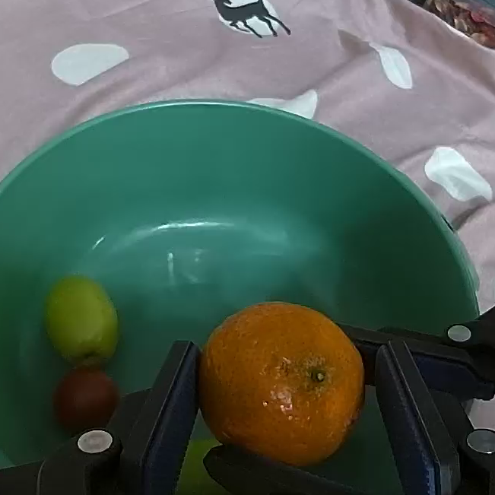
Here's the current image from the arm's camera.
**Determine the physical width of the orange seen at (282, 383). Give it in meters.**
0.041 m.

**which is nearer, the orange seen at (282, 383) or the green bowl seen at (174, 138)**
The orange.

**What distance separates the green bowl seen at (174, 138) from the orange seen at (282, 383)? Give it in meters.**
0.166 m.

